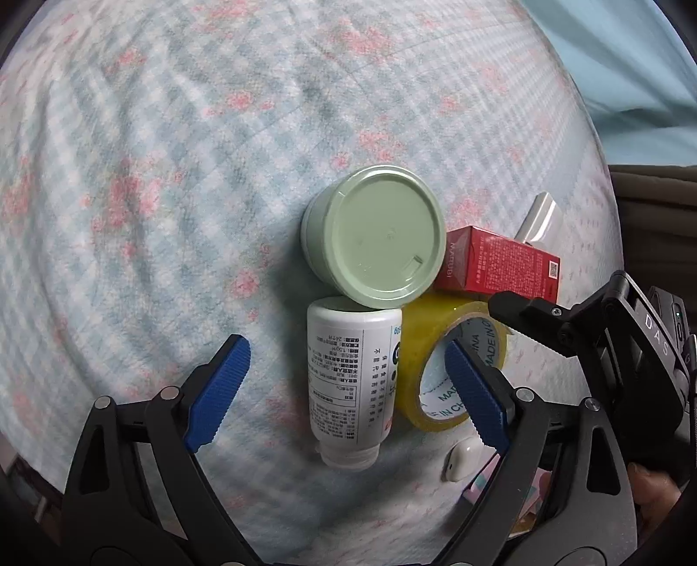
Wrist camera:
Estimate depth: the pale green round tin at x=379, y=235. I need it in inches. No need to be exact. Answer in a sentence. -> From the viewpoint of this photo, the pale green round tin at x=379, y=235 is 5 inches away.
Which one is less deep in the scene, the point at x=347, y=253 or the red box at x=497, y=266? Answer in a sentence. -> In this photo, of the point at x=347, y=253 and the red box at x=497, y=266, the one closer to the camera is the point at x=347, y=253.
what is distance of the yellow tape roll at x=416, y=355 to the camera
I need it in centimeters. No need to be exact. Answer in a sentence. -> The yellow tape roll at x=416, y=355 is at a depth of 13 centimeters.
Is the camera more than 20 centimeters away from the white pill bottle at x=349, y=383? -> No
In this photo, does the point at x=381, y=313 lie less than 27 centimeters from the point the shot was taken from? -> Yes
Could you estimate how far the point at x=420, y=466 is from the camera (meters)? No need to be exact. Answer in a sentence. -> From the lens, the point at x=420, y=466 is about 0.21 meters away.
